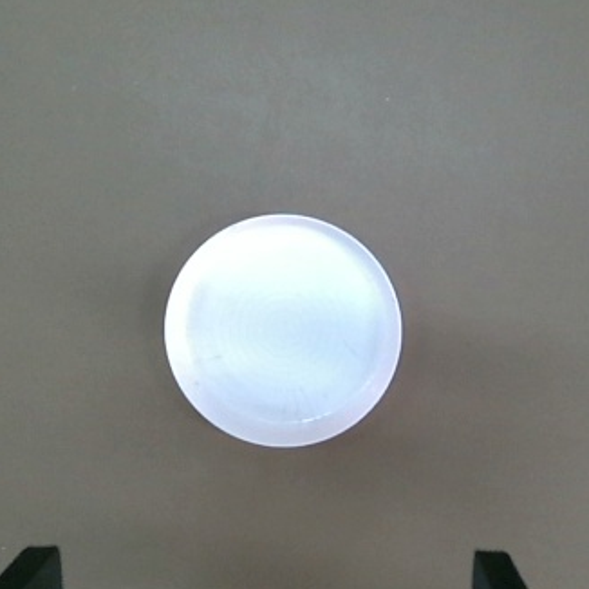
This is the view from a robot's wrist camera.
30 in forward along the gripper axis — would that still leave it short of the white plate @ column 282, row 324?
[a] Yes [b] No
[b] No
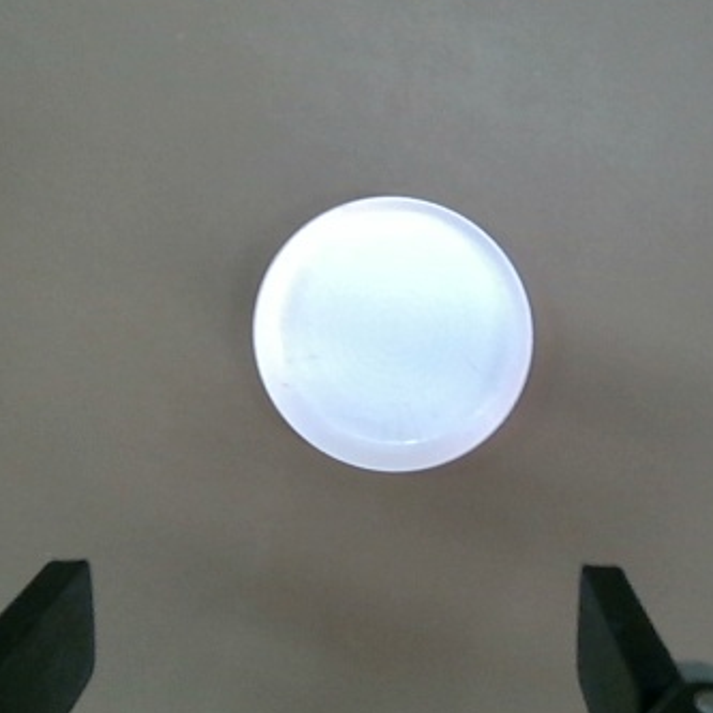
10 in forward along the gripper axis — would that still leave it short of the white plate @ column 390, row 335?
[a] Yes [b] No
[a] Yes
